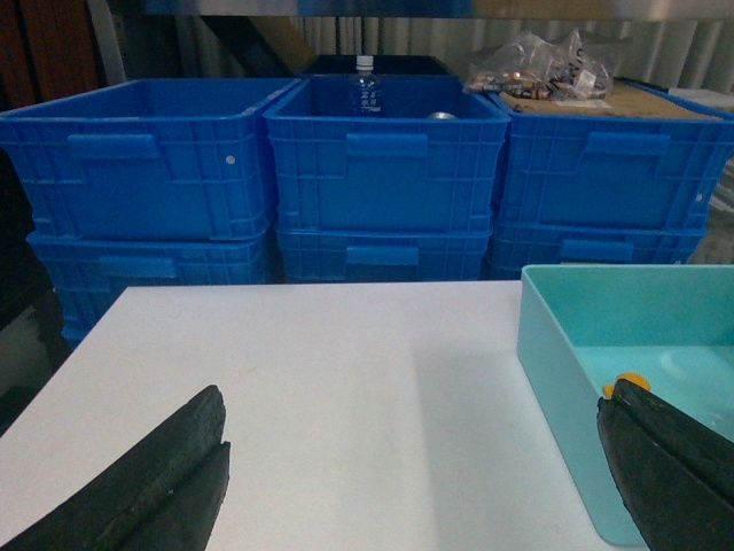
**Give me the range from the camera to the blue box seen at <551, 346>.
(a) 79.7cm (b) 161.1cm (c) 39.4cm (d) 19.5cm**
c

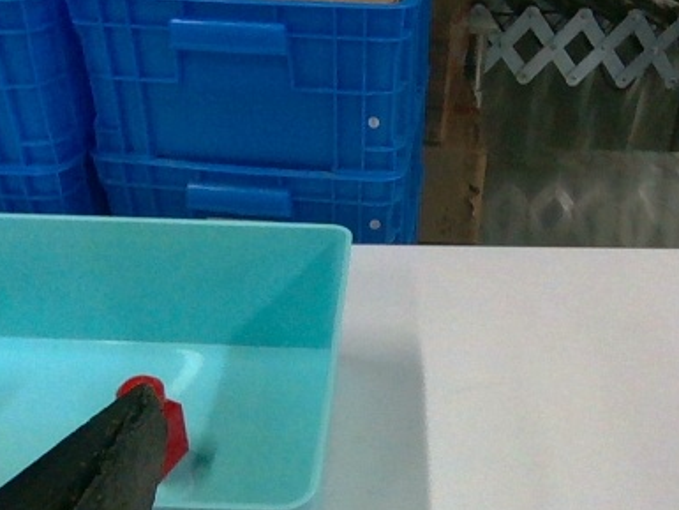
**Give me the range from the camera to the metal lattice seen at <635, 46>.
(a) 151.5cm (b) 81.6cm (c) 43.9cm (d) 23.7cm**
a

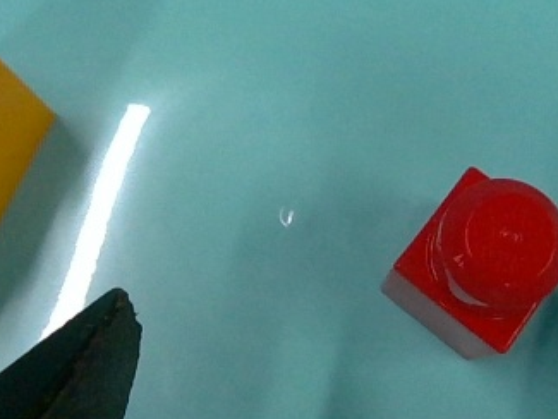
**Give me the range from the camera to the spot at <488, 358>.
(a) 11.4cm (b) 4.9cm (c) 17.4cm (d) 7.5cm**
c

